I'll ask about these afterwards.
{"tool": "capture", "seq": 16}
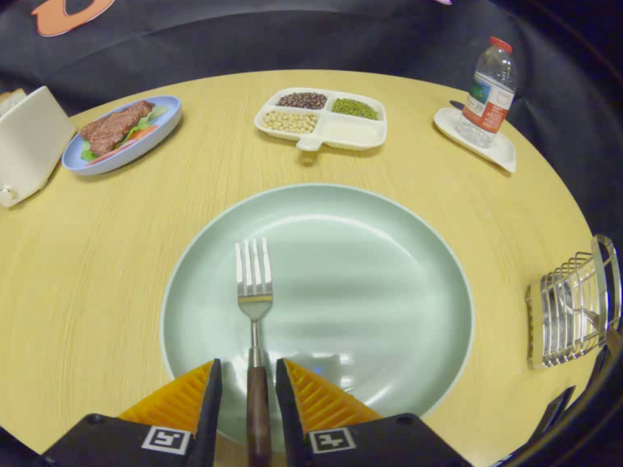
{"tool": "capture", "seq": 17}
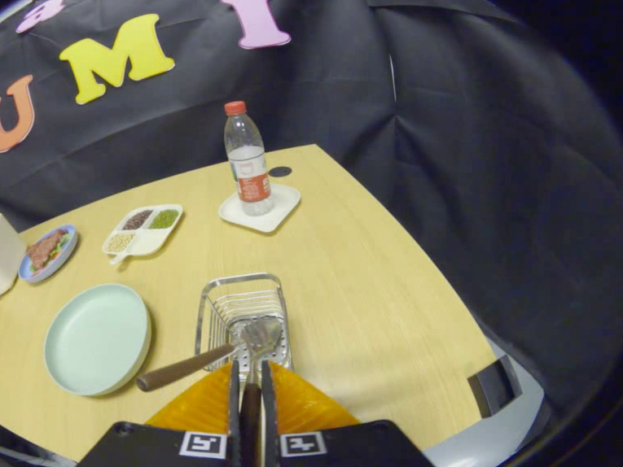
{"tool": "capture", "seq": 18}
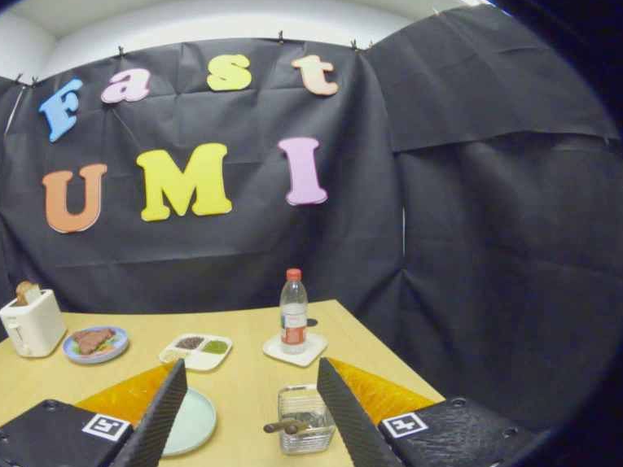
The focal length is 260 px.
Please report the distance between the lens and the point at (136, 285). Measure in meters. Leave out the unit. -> 0.817
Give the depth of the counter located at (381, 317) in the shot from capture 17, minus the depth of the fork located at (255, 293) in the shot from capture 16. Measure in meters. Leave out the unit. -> 0.123
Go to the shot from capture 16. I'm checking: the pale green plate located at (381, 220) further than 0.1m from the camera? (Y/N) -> Y
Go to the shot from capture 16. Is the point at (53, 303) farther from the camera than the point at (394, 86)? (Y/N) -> N
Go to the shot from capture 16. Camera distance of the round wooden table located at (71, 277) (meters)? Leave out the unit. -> 0.158
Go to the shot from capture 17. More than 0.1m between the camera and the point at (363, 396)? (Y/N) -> Y
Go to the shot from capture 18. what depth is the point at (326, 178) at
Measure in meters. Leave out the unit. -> 1.036
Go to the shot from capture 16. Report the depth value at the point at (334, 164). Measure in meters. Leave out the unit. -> 0.261
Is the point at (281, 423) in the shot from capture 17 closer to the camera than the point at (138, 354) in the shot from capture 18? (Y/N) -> Y
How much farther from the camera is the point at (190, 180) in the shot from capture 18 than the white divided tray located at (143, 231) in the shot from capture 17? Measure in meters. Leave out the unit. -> 0.454
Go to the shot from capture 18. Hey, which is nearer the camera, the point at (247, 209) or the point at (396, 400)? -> point at (396, 400)
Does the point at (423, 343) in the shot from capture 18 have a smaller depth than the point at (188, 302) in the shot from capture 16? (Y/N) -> N
